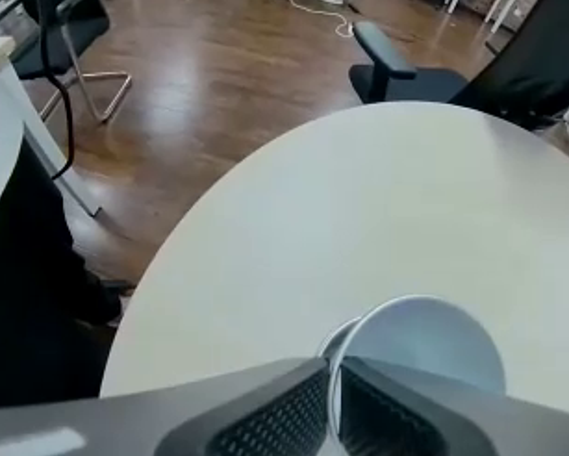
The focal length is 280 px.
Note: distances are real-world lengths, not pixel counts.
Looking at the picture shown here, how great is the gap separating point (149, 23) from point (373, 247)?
2.667 meters

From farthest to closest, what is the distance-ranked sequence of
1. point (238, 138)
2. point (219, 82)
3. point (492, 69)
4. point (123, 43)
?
point (123, 43) > point (219, 82) > point (238, 138) > point (492, 69)

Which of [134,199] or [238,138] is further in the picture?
[238,138]

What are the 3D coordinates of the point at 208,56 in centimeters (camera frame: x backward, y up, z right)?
(-170.3, 113.1, -53.7)

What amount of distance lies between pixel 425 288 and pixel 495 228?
14.8 cm

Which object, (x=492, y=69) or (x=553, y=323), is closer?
(x=553, y=323)

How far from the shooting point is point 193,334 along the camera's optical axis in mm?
233

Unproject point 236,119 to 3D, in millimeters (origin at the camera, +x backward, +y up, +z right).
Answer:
(-1418, 562, -261)

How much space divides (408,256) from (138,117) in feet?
5.171

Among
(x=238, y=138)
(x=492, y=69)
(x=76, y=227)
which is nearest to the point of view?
(x=492, y=69)

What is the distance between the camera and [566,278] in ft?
0.881

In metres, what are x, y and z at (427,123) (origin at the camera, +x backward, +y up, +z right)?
(-0.387, 0.167, 0.221)

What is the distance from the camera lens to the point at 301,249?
0.275m

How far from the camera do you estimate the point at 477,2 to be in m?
2.804

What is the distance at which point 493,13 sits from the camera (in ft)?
9.137

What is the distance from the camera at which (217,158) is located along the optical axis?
4.227 ft

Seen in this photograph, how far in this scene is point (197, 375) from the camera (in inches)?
8.57

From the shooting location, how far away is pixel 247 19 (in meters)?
2.017

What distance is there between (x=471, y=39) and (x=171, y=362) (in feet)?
12.975

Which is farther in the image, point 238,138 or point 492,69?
point 238,138

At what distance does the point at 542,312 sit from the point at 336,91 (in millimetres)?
1654

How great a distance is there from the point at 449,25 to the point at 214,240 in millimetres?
3967

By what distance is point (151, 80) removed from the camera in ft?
5.100
